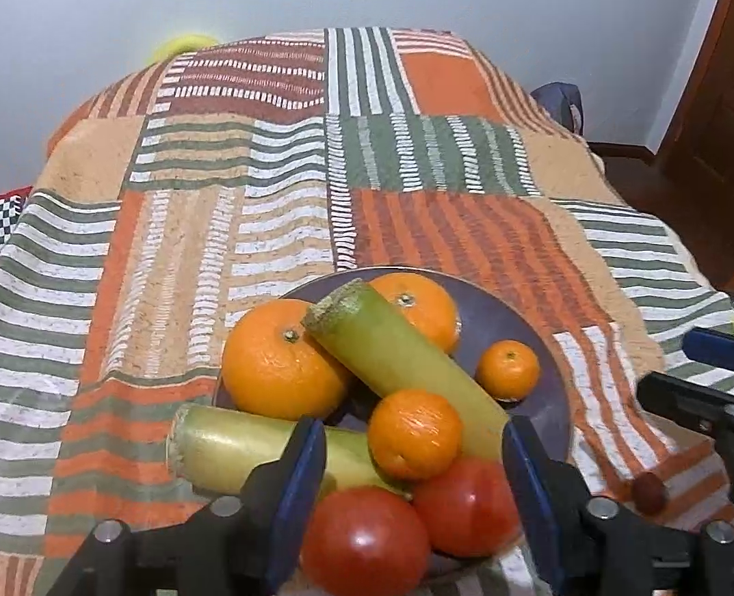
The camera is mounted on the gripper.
[request] depth of the point at (104, 77) relative to the point at (293, 594), how much more
[reply] 31 inches
[request] depth of the point at (212, 424) relative to the point at (253, 497), how much more
[reply] 3 inches
[request] depth of the point at (70, 258) relative to the point at (553, 508), how much more
[reply] 8 inches
